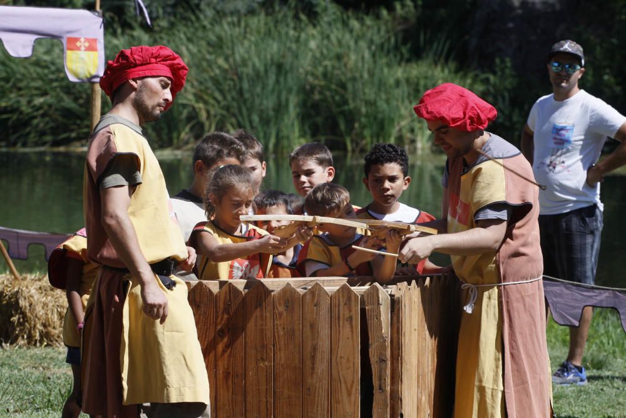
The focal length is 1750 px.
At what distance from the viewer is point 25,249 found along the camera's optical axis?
13.0 metres

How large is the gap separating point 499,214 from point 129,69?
1527mm

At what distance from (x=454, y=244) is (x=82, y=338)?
57.4 inches

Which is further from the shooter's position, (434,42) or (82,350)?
(434,42)

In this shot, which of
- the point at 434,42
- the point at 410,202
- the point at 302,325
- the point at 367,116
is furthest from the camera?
the point at 434,42

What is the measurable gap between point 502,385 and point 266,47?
2136 cm

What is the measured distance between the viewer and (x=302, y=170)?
977 centimetres

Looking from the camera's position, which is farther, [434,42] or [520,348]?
[434,42]

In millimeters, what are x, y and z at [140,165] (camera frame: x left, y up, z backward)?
(614, 156, -6234)

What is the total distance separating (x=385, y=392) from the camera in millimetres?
6523

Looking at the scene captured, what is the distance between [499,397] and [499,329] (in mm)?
297

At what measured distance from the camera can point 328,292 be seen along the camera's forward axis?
655 cm

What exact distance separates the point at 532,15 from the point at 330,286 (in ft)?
90.1

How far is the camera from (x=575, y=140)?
11.1 metres

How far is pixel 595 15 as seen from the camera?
35.2m

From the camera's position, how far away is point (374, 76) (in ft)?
93.0

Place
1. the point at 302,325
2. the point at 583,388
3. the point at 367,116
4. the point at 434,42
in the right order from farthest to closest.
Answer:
the point at 434,42
the point at 367,116
the point at 583,388
the point at 302,325

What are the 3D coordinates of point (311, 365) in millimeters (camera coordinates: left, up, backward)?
(6, -593, -6641)

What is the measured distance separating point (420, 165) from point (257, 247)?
65.2 ft

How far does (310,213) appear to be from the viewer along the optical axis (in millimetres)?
8289

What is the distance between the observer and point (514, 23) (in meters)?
34.3

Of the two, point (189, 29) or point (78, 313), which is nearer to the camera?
point (78, 313)

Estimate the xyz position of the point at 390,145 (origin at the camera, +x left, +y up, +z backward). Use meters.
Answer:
(-0.38, 0.31, -8.61)
